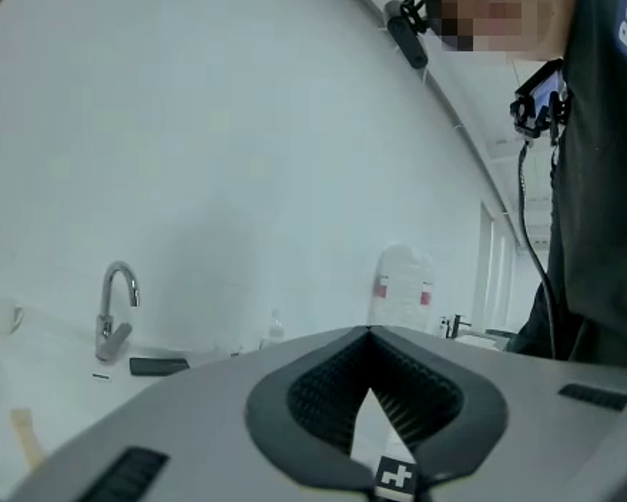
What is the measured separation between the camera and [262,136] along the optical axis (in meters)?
0.690

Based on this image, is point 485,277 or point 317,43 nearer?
point 317,43

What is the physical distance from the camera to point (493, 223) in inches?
104.27

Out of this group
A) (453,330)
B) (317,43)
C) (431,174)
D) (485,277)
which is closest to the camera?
(317,43)

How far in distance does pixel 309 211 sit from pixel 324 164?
0.208 m

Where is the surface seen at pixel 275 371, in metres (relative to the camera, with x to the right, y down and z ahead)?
(-0.015, 0.044, 0.078)

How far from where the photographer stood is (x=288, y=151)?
2.456ft

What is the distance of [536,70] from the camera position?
749 millimetres

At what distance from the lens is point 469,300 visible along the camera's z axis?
197.2 centimetres

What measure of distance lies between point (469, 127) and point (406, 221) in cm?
143.3

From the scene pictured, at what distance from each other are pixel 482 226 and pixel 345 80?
8.787ft

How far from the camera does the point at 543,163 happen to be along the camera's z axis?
1.567 m

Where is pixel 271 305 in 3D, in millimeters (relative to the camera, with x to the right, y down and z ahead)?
(-147, 189, 759)

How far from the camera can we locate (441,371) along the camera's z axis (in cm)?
6.3

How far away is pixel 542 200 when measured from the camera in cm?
225.5

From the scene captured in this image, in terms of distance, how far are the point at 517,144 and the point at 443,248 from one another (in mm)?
1704

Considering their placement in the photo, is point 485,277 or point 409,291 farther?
point 485,277

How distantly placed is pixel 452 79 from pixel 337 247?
5.924 feet

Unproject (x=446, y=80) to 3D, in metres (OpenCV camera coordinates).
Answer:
(0.999, -1.365, 1.172)

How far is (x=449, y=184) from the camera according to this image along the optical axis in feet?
5.014

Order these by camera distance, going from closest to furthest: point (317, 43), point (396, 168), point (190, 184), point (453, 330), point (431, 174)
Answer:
point (190, 184) < point (317, 43) < point (396, 168) < point (431, 174) < point (453, 330)

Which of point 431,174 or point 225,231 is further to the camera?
point 431,174

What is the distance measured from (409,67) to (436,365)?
187.8cm
